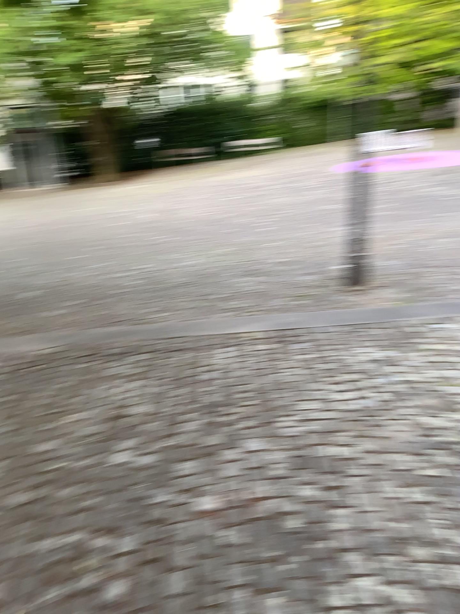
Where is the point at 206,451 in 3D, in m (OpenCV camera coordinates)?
(-0.12, 0.71, 2.50)

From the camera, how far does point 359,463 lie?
230 cm

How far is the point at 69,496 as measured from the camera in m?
2.23

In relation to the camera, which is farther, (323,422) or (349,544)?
(323,422)

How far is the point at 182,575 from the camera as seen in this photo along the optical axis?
177cm

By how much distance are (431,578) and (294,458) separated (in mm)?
809

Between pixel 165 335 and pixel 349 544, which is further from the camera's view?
pixel 165 335

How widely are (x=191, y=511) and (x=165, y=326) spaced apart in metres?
2.32

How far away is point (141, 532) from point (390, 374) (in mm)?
1763

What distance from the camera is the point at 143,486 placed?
226 centimetres

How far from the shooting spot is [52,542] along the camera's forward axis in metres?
1.98

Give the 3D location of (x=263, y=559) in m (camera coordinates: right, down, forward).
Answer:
(0.12, 0.91, 1.82)

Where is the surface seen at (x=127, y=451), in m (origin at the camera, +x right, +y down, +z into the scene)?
(-0.52, 0.72, 2.54)

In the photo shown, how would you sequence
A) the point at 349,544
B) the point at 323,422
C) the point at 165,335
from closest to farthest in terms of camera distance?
the point at 349,544 < the point at 323,422 < the point at 165,335

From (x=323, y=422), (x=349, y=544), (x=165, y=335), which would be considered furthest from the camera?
(x=165, y=335)

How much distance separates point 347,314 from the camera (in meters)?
4.19

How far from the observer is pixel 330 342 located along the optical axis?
363 cm

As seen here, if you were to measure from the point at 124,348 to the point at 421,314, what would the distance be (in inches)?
90.7

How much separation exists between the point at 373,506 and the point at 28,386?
2282 millimetres

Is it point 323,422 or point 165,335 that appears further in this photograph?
point 165,335

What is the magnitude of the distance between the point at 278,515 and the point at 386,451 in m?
0.65

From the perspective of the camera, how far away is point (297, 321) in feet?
13.6

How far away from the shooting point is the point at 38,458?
2.52m
